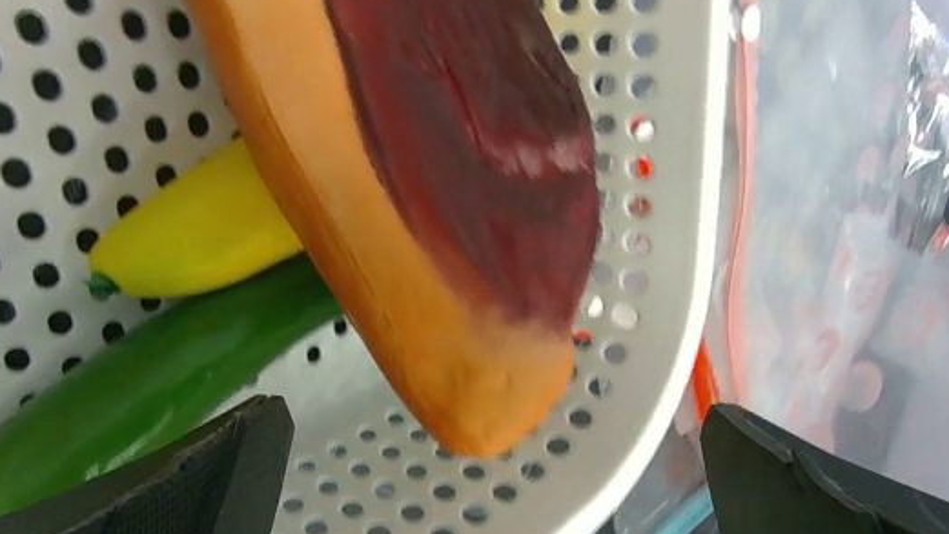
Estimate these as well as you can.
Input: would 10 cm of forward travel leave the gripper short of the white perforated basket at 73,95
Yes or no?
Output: No.
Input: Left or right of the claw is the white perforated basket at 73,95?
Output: Left.
